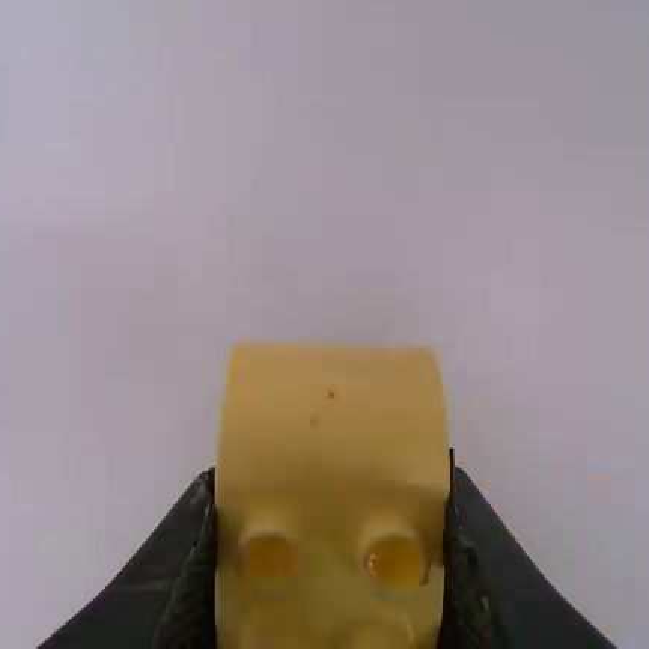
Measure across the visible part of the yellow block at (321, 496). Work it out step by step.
Real size ≈ 3.2 cm
Edges: (217, 496), (446, 496)
Apparent size = 446 - 217 = 229 px
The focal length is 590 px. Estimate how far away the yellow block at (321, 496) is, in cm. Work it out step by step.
Depth = focal length · real size / apparent size = 590 · 3.2 / 229 = 8.2 cm
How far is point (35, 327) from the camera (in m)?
0.196
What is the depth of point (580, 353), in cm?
17.8
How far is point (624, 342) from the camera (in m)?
0.177
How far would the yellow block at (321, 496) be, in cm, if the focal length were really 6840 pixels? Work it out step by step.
Depth = focal length · real size / apparent size = 6840 · 3.2 / 229 = 95.6 cm
